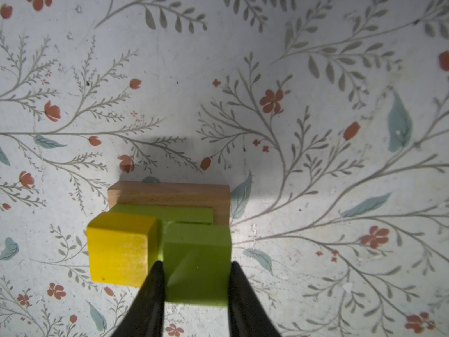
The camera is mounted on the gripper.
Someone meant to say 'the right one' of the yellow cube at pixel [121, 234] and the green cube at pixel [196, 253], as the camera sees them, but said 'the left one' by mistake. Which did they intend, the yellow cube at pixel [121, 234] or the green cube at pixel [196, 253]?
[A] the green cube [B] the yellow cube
[A] the green cube
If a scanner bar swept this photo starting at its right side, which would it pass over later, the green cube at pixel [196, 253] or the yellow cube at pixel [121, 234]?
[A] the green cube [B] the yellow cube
[B] the yellow cube
